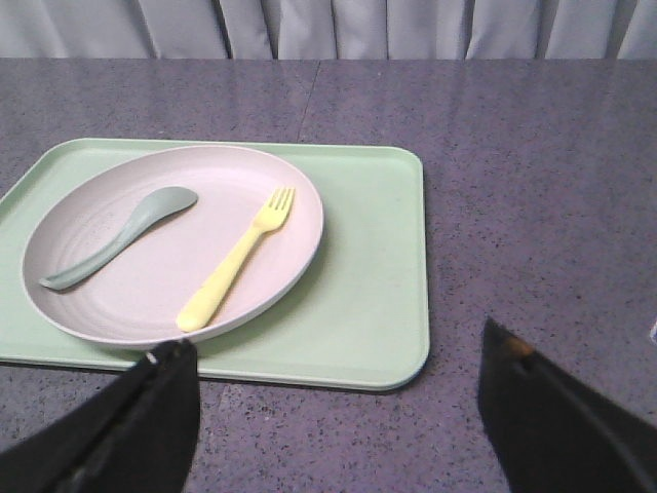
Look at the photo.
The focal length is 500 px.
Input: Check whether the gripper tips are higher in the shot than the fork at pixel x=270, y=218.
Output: No.
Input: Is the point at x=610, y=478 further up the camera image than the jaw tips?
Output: No.
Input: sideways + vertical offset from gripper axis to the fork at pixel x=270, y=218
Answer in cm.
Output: left by 5.2; down by 6.6
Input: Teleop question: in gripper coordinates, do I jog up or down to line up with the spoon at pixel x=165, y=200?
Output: down
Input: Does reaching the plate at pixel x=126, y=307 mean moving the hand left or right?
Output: left
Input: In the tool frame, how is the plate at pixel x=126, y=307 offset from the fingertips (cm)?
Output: left by 14.8; down by 10.7; forward by 22.6
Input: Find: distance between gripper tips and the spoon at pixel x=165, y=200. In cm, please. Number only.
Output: 35.5
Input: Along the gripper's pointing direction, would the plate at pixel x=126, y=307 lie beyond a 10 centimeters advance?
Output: Yes.
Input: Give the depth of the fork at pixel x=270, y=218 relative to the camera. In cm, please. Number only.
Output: 42.7
